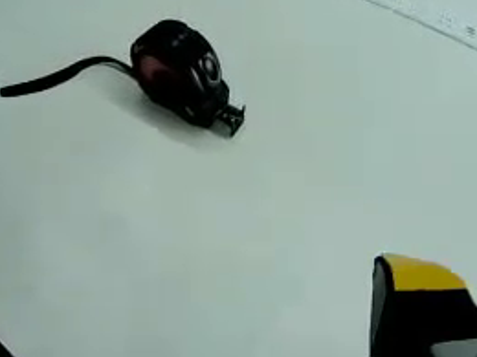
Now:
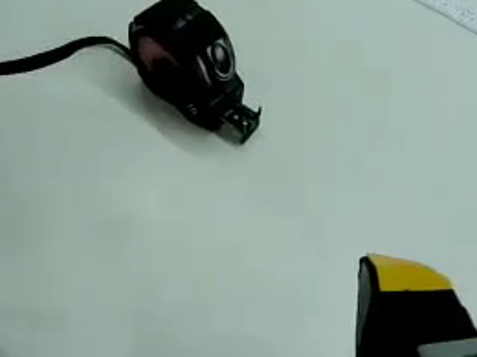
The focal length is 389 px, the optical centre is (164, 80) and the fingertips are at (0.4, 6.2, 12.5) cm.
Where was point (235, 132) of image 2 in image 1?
[225, 128]
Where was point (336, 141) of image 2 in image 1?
[310, 132]
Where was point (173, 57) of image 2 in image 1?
[171, 70]
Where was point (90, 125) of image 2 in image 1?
[102, 132]
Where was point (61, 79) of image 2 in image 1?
[70, 95]
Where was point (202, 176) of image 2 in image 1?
[198, 172]
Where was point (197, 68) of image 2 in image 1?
[191, 78]
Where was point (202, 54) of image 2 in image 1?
[195, 65]
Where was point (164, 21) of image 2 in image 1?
[161, 41]
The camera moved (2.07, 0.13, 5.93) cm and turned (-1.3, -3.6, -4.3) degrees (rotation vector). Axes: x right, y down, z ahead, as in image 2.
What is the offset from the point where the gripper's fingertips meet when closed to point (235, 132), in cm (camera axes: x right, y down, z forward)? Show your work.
Same point in image 1: (225, 128)
Lens distortion: too large to triangulate
Depth ~ 29.5 cm
Right of the camera ~ 5.5 cm
Down from the camera ~ 4.1 cm
Offset = (right, down, depth) - fingertips = (5.5, 4.1, 29.5) - (0.4, 6.2, 12.5) = (5.1, -2.1, 17.0) cm
Between the fingers? no
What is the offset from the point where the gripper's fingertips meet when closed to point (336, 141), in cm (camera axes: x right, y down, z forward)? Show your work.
Same point in image 1: (310, 132)
Lens distortion: too large to triangulate
Depth ~ 28.1 cm
Right of the camera ~ 13.5 cm
Down from the camera ~ 4.8 cm
Offset = (right, down, depth) - fingertips = (13.5, 4.8, 28.1) - (0.4, 6.2, 12.5) = (13.1, -1.4, 15.6) cm
Between the fingers? no
